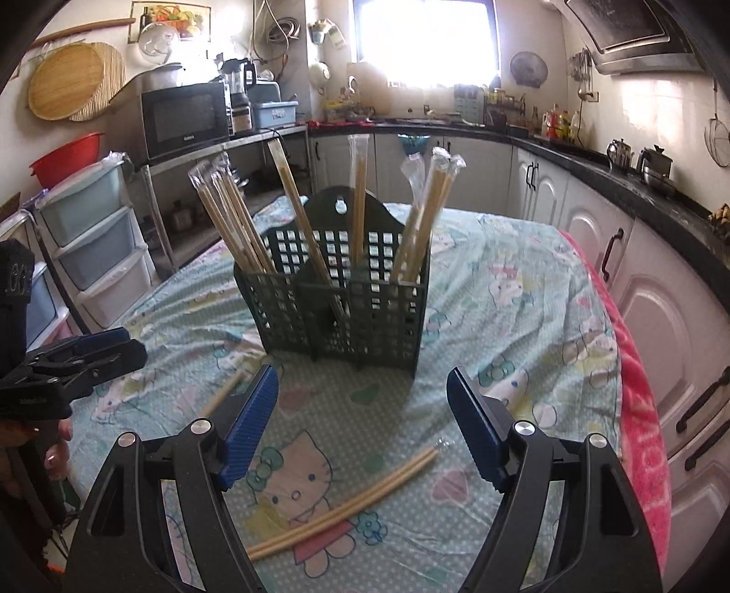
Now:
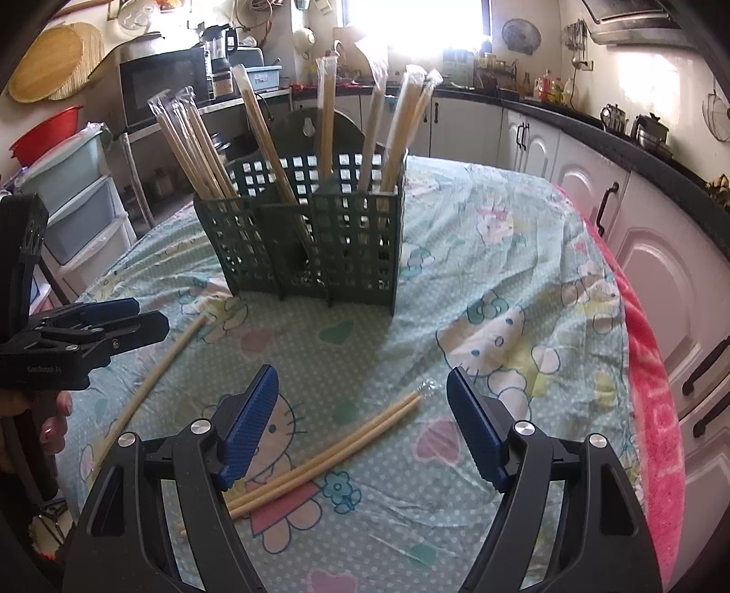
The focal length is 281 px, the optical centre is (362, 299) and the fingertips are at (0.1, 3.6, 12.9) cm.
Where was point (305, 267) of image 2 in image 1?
[334, 329]
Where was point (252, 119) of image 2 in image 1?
[289, 198]
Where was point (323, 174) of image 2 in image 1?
[355, 256]
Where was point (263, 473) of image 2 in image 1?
[304, 513]
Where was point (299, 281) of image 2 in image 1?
[331, 347]
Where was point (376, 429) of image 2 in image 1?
[400, 478]
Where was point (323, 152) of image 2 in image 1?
[355, 233]
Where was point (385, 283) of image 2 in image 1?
[408, 352]
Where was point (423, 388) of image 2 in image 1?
[439, 444]
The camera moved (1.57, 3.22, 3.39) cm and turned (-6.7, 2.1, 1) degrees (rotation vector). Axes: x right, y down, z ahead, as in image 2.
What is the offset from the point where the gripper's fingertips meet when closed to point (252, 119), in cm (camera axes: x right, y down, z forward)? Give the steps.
In image 1: (289, 198)
Lens distortion: too large to triangulate
Estimated depth ≈ 18.2 cm
Right of the camera ≈ -9.1 cm
Down from the camera ≈ -14.8 cm
Offset = (right, down, depth) - fingertips = (-9.1, -14.8, 18.2) - (0.1, 3.6, 12.9) = (-9.2, -18.4, 5.3) cm
Would the fingertips close on that exact spot? no
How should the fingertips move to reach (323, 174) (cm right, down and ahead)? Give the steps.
In image 1: (355, 256)
Lens distortion: too large to triangulate
Estimated depth ≈ 21.8 cm
Right of the camera ≈ -3.3 cm
Down from the camera ≈ -10.6 cm
Offset = (right, down, depth) - fingertips = (-3.3, -10.6, 21.8) - (0.1, 3.6, 12.9) = (-3.4, -14.2, 8.9) cm
Would the fingertips close on that exact spot? no
